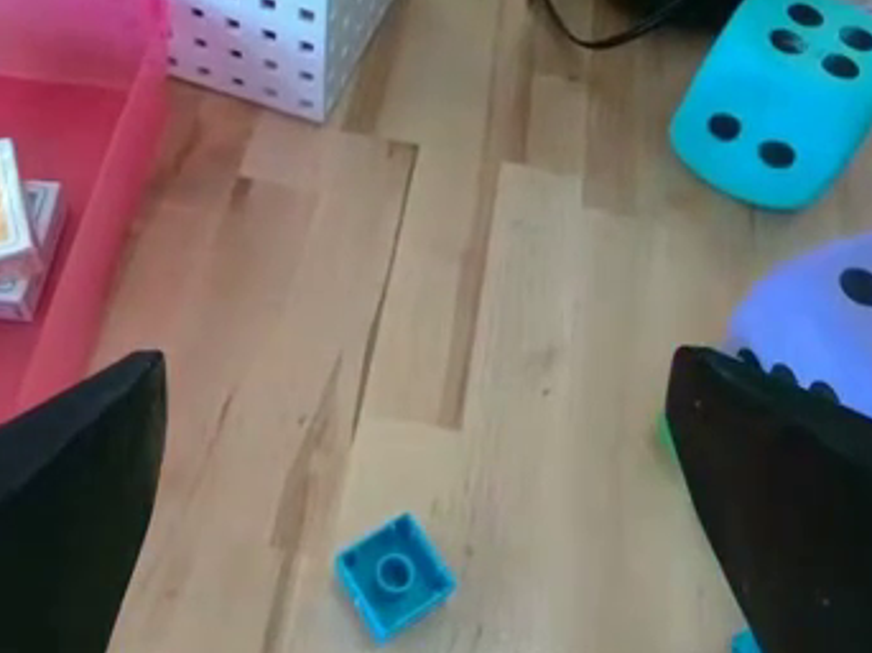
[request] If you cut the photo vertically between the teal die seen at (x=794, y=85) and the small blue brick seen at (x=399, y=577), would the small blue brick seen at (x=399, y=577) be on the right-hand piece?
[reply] no
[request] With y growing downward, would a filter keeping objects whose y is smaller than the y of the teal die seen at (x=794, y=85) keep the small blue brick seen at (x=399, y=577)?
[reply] no
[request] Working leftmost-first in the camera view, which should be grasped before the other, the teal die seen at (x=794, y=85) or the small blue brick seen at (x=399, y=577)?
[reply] the small blue brick
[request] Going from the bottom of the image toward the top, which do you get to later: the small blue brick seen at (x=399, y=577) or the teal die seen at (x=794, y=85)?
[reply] the teal die
